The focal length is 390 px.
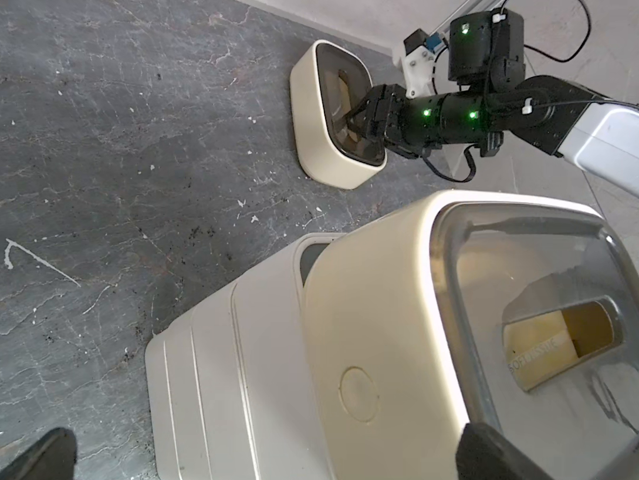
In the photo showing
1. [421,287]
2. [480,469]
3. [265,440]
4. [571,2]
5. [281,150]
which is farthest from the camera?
[571,2]

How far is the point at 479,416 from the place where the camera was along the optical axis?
4.70 inches

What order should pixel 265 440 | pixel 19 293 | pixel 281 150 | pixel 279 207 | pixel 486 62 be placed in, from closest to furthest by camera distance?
pixel 265 440 < pixel 19 293 < pixel 486 62 < pixel 279 207 < pixel 281 150

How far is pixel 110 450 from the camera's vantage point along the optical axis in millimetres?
303

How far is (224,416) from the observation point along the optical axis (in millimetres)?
225

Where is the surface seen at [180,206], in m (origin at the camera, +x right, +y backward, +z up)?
(-0.154, -0.415, 0.035)

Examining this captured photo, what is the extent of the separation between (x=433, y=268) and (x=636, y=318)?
0.514ft

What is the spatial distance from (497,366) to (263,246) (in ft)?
1.172

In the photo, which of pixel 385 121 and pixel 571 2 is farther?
pixel 571 2

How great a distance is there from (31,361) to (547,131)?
0.494 meters

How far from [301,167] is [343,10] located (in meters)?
0.366

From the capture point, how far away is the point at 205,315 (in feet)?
0.814

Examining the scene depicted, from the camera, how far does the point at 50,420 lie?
284 millimetres

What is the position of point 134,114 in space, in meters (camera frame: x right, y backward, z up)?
(-0.208, -0.415, 0.132)

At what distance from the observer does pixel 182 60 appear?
0.485 meters

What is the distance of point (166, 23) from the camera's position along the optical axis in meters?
0.489

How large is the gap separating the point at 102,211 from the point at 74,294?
0.268 feet

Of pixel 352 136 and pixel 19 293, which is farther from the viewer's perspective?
pixel 352 136

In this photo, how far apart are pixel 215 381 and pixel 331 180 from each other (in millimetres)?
375

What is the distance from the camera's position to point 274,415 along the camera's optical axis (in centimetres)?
18.7

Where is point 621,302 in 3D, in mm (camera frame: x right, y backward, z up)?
(147, -218, -29)

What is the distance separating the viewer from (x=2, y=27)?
353mm

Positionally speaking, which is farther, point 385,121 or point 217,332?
point 385,121
